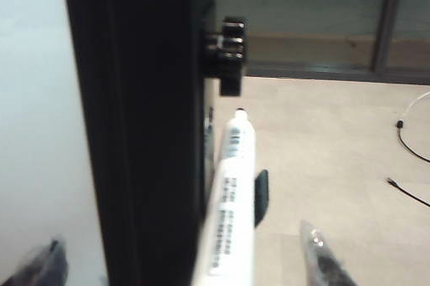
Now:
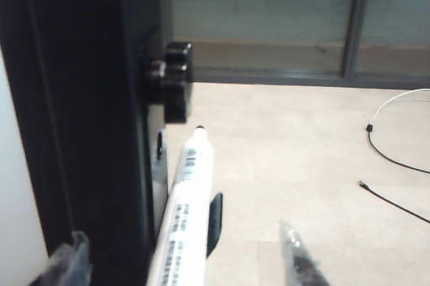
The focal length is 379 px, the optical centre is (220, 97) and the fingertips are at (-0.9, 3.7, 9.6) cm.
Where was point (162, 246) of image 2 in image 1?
[212, 214]
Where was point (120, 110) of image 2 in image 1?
[181, 80]
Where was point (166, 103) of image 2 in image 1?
[222, 76]
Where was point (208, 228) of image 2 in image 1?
[255, 202]
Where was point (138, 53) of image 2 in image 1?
[200, 25]
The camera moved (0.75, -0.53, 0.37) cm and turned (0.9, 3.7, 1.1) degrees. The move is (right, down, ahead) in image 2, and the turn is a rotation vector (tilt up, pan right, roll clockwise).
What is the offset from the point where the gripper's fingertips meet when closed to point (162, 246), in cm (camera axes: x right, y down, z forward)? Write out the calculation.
Same point in image 1: (212, 214)
Lens distortion: small
Corrected for the turn = (212, 214) rotated by (-0.9, -3.7, -1.1) degrees = (190, 221)
Shift in x = 190 - 162 = 28 px
Pixels from centre = 190 - 220 = -30 px
Depth = (focal length * move right - pixels from centre * move ahead) / shift = (379 * 0.75 - (-30) * 0.37) / 28 = (284.25 - (-11.1)) / 28 = 295.35 / 28 = 10.5 cm
Right of the camera = (x - centre x) * depth / focal length = (162 - 220) * 10.5 / 379 = -1.6 cm
Down from the camera = (y - centre y) * depth / focal length = (246 - 97) * 10.5 / 379 = 4.1 cm
Offset = (right, down, depth) - fingertips = (-1.6, 4.1, 10.5) - (-0.9, 3.7, 9.6) = (-0.7, 0.4, 0.9) cm
If I closed now, would that point be between the fingertips? maybe
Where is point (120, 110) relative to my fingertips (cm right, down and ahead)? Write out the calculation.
Same point in image 1: (181, 80)
Lens distortion: small
Corrected for the turn = (181, 80) rotated by (-0.9, -3.7, -1.1) degrees = (156, 87)
Shift in x = 156 - 120 = 36 px
Pixels from centre = 156 - 220 = -64 px
Depth = (focal length * move right - pixels from centre * move ahead) / shift = (379 * 0.75 - (-64) * 0.37) / 36 = (284.25 - (-23.68)) / 36 = 307.93 / 36 = 8.6 cm
Right of the camera = (x - centre x) * depth / focal length = (120 - 220) * 8.6 / 379 = -2.3 cm
Down from the camera = (y - centre y) * depth / focal length = (110 - 97) * 8.6 / 379 = 0.3 cm
Offset = (right, down, depth) - fingertips = (-2.3, 0.3, 8.6) - (-0.9, 3.7, 9.6) = (-1.4, -3.4, -1.0) cm
If I closed now, would that point be between the fingertips? no
